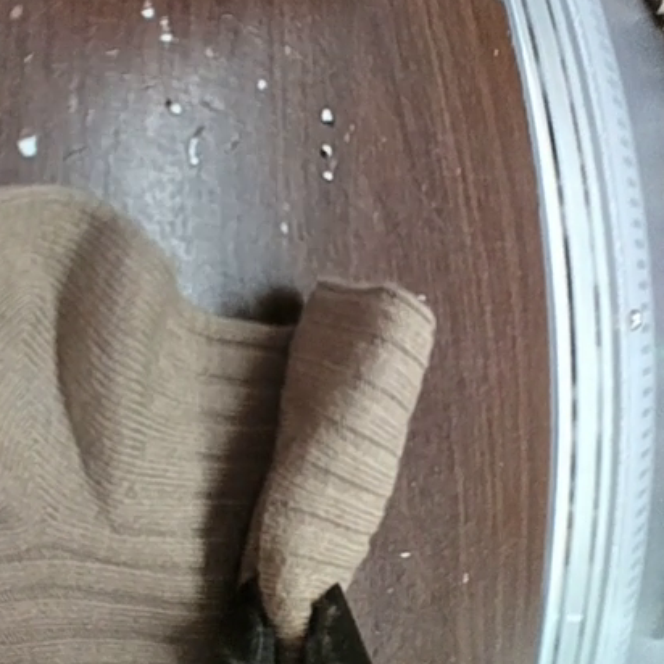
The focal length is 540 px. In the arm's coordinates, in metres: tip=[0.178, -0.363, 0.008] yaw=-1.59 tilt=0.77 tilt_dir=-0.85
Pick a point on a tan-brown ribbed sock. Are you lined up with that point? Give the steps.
Tan-brown ribbed sock: pixel (13, 445)
Spot straight below the gripper: (264, 591)
Error right in the picture ≈ -0.048 m
Error up in the picture ≈ 0.034 m
Picture right, in the arm's axes = (cos(yaw), sin(yaw)) = (cos(-1.59), sin(-1.59)) = (-0.019, -1.000)
Picture up, in the arm's axes = (-sin(yaw), cos(yaw)) = (1.000, -0.019)
Move = error right * picture right + error up * picture up = -0.048 * (-0.019, -1.000) + 0.034 * (1.000, -0.019) = (0.035, 0.047) m
New position = tip + move = (0.178, -0.363) + (0.035, 0.047) = (0.213, -0.316) m
Distance to move = sqrt(0.035^2 + 0.047^2) = 0.059 m
Lined up (within 0.02 m)? 0.059 >= 0.02, so no
